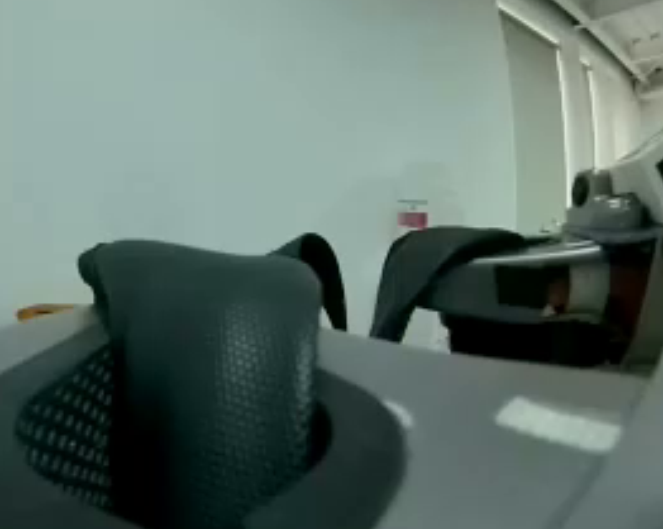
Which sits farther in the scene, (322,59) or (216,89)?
(322,59)

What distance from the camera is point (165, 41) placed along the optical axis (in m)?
1.014

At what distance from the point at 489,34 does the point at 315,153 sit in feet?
5.301

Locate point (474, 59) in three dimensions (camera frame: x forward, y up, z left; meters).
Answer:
(2.095, 1.082, -0.897)

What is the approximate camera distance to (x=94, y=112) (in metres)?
0.928

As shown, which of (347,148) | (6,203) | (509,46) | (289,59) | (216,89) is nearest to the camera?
(6,203)

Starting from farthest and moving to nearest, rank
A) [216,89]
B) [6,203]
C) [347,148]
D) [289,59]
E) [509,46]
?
[509,46] → [347,148] → [289,59] → [216,89] → [6,203]

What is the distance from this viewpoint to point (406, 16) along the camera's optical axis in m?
1.707

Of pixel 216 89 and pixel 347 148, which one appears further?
pixel 347 148

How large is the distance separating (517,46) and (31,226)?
3016 millimetres

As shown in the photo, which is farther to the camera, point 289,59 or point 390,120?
point 390,120

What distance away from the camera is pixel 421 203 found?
1.564 meters

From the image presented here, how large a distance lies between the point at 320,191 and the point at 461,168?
3.082 feet

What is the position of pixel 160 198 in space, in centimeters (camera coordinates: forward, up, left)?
(112.3, 18.6, 52.5)

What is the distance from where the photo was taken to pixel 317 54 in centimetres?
140.4

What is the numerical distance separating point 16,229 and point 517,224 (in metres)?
2.640

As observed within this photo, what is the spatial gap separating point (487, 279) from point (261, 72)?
1302 millimetres

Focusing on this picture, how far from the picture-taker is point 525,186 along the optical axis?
256.3 cm

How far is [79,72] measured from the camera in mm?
865

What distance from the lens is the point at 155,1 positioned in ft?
3.142

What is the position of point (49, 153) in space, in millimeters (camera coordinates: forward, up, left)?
(872, 278, 800)

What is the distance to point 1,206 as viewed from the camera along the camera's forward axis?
0.821 meters

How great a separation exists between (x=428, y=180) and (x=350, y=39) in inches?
26.45
